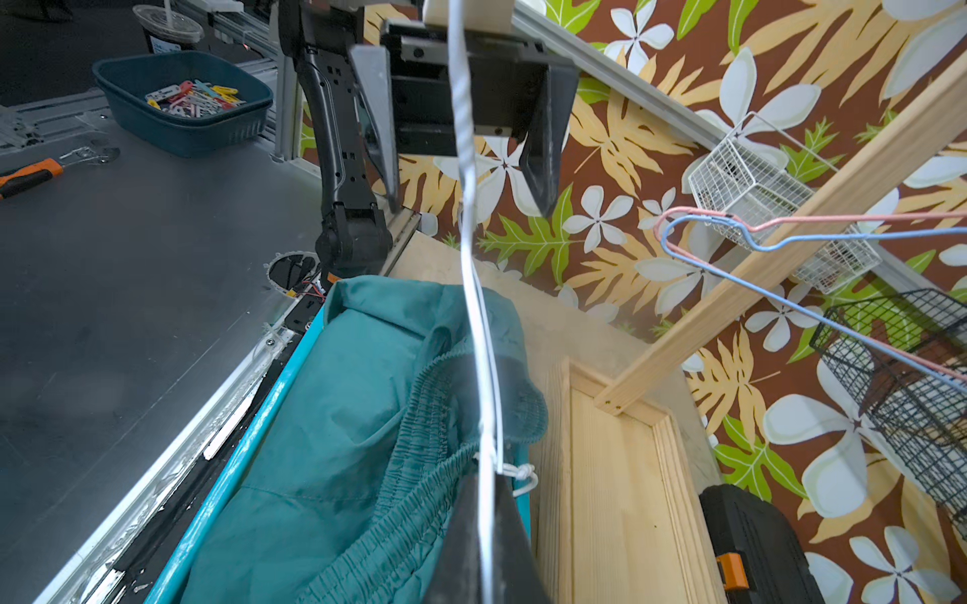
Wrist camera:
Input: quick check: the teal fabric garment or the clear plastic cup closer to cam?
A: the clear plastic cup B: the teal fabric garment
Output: B
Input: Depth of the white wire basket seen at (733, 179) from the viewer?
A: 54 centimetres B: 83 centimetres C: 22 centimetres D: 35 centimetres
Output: A
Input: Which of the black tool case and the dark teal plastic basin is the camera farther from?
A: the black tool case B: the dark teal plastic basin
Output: B
